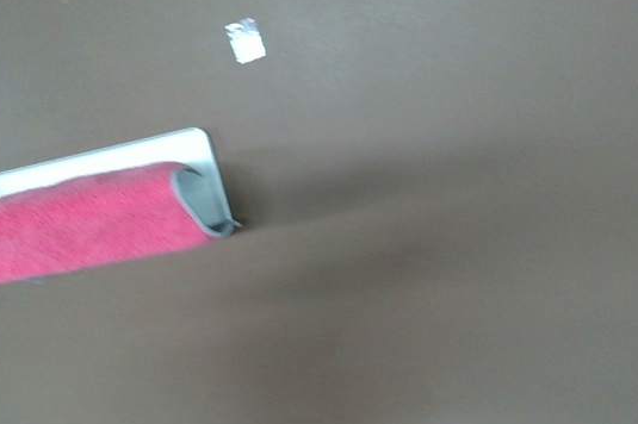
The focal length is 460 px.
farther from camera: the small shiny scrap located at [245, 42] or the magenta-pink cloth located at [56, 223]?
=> The small shiny scrap, I'd say.
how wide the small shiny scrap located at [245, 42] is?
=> That'd be about 2.8 centimetres.
